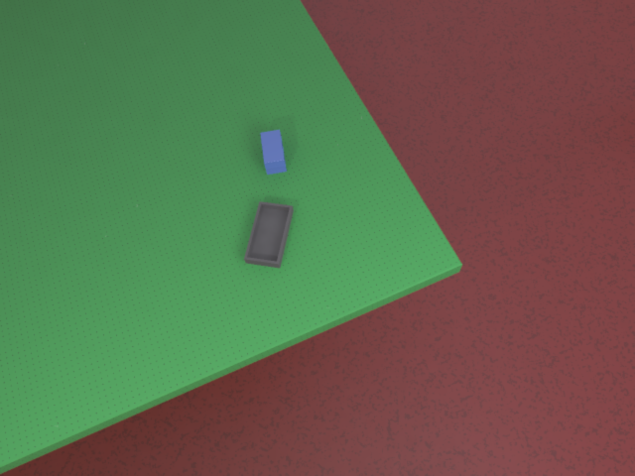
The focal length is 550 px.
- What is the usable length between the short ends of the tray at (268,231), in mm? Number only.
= 88
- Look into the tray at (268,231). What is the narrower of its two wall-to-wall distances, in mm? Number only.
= 43
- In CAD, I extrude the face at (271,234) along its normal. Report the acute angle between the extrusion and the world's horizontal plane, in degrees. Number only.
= 90
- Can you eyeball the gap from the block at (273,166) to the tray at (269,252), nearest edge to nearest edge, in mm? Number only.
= 57
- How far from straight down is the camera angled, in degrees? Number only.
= 27
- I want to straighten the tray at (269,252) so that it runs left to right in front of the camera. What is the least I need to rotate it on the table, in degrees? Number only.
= 79
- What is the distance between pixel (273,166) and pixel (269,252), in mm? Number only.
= 138
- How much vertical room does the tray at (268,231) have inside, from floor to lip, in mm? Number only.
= 11
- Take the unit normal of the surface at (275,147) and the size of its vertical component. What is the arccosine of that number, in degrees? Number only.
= 0
